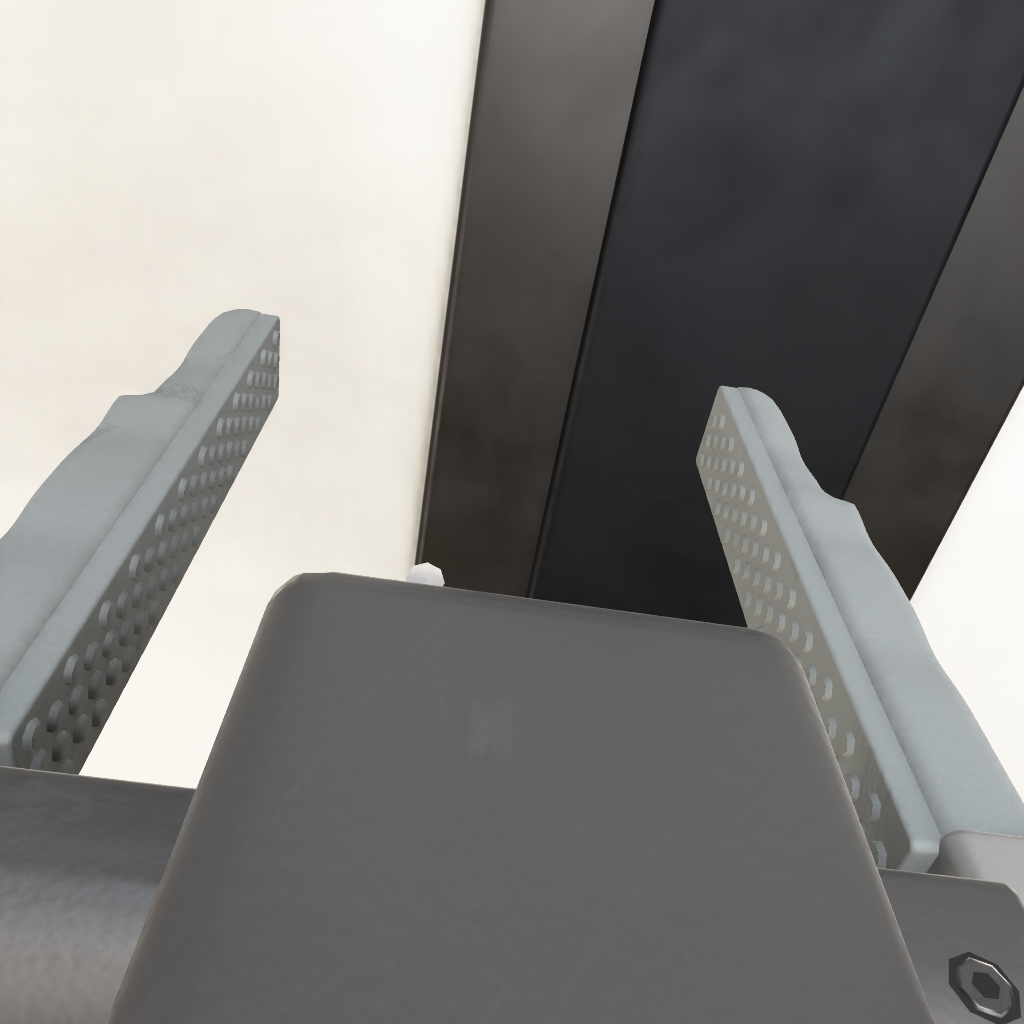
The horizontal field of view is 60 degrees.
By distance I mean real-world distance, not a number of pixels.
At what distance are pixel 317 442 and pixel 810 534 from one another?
0.300m

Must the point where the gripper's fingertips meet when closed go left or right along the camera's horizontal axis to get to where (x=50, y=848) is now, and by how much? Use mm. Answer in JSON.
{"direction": "left", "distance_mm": 27}

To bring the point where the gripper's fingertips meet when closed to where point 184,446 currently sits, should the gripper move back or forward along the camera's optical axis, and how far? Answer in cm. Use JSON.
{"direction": "back", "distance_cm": 4.9}

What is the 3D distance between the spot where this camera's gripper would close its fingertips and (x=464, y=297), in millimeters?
190

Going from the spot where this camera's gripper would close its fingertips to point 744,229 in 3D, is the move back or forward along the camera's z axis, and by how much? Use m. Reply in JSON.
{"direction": "forward", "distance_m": 0.159}

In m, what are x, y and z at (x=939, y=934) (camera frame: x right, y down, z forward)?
(0.030, 0.030, 0.062)

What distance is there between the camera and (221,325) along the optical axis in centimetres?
15.0

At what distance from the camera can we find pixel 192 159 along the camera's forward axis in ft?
1.076

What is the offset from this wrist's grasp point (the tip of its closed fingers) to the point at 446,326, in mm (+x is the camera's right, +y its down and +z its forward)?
(-23, -51, 187)

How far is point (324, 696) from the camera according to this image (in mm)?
42

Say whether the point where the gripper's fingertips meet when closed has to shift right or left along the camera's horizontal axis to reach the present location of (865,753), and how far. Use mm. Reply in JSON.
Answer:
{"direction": "right", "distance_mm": 40}

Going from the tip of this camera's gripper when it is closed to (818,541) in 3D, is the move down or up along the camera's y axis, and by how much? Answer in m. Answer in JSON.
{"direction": "down", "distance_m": 0.027}

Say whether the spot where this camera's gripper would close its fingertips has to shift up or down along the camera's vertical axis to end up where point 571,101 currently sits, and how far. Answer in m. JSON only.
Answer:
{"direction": "up", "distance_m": 0.119}

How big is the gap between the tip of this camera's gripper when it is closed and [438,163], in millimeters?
194

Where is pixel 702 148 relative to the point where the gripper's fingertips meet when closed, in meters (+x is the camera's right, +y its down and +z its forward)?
(0.070, -0.105, 0.144)

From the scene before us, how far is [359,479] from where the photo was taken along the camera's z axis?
40.4 centimetres

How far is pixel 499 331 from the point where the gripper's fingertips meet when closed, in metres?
0.193

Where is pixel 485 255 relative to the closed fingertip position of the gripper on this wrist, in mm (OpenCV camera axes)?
(-7, -75, 170)

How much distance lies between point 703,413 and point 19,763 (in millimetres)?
321

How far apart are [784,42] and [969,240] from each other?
105 millimetres
